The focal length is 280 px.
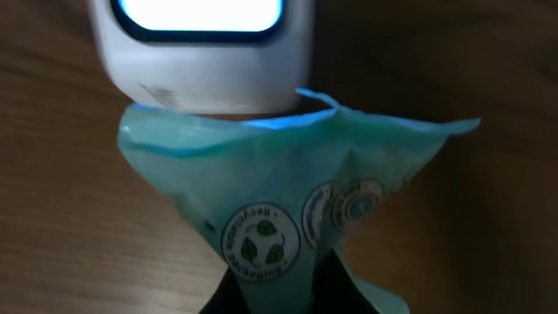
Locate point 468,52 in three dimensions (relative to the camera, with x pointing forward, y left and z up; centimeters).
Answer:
(19.2, -13.2, 7.1)

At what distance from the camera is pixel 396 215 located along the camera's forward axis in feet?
0.638

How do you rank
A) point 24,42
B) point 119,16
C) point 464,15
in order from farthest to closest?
point 464,15 → point 24,42 → point 119,16

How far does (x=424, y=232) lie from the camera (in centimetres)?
19.7

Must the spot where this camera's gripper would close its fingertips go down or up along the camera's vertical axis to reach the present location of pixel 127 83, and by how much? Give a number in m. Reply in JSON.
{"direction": "up", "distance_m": 0.066}

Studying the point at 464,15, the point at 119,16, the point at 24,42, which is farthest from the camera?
the point at 464,15

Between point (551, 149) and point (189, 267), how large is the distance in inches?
10.51

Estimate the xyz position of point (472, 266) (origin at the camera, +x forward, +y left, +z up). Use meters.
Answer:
(0.201, -0.141, -0.080)

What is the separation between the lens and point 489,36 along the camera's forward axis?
193 millimetres

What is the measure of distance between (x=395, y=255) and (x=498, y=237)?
7.8 centimetres

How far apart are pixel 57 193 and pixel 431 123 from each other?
24.8 centimetres

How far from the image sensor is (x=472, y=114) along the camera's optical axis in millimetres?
195

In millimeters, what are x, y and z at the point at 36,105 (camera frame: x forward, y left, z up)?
(172, 148, 31)

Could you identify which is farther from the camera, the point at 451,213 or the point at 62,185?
the point at 451,213

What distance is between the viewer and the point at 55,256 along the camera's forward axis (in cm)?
17.8

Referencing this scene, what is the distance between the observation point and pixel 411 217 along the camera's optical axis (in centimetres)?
19.5

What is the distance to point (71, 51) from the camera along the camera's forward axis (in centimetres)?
17.2

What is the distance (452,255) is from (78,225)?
0.833ft

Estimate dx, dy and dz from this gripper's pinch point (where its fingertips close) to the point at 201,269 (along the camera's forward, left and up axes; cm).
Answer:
(9.1, 4.9, -4.1)

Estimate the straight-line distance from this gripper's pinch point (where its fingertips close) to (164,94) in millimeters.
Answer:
89

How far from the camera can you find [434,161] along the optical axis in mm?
194

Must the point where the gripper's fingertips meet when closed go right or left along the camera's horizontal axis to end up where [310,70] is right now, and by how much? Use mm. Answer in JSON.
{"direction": "right", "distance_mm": 23}

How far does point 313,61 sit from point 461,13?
0.108 m

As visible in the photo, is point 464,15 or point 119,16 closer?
point 119,16

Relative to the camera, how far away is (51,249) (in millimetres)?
178

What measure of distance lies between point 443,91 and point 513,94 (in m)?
0.053

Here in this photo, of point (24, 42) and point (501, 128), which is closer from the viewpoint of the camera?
point (24, 42)
